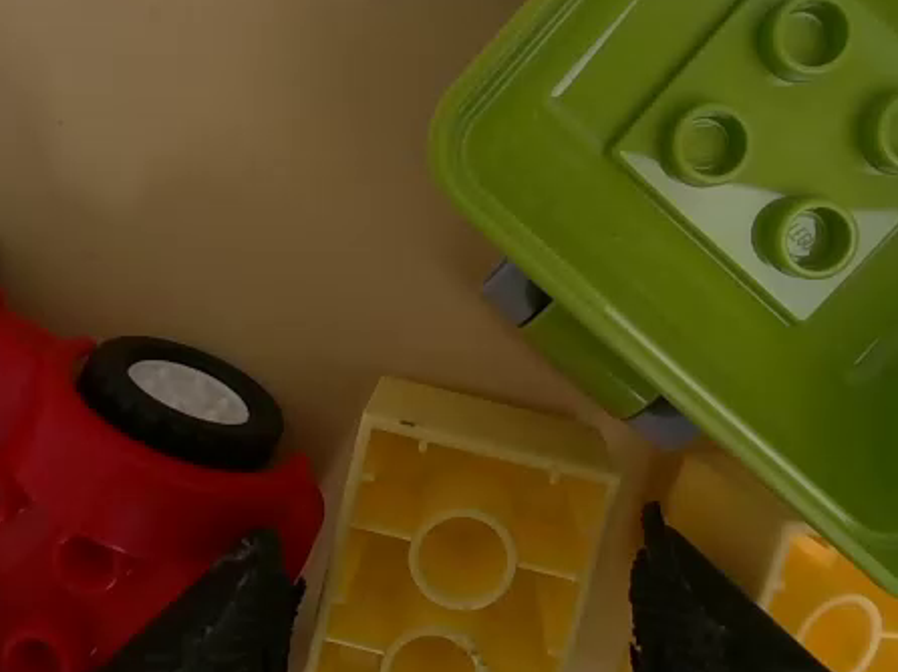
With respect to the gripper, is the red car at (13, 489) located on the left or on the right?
left
